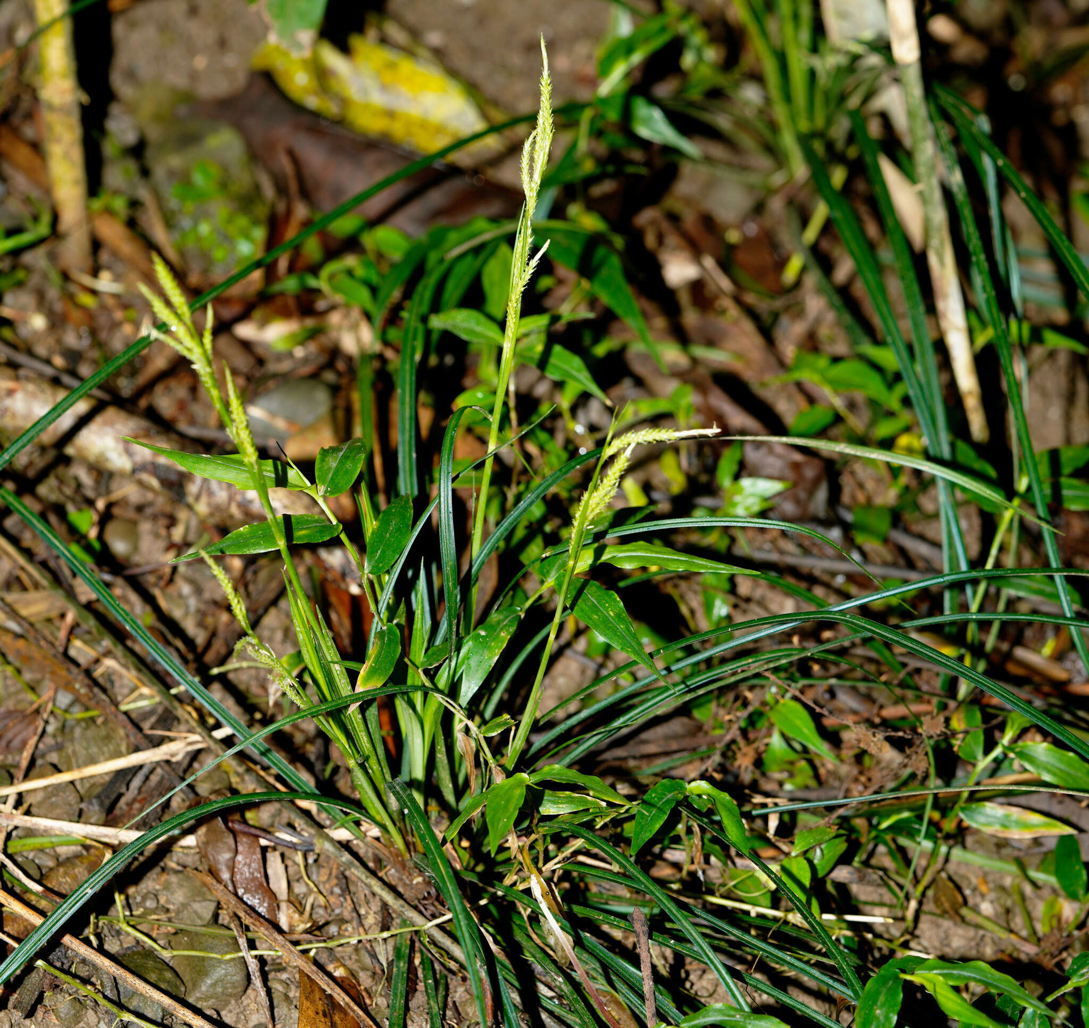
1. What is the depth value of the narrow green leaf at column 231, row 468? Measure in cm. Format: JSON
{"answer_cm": 36.5}
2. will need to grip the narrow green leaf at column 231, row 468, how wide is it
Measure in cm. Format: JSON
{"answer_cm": 0.9}
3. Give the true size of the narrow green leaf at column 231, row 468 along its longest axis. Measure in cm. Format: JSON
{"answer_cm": 5.7}
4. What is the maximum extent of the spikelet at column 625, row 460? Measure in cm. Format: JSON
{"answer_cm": 4.3}
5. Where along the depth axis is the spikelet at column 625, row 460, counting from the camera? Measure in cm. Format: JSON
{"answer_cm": 33.2}
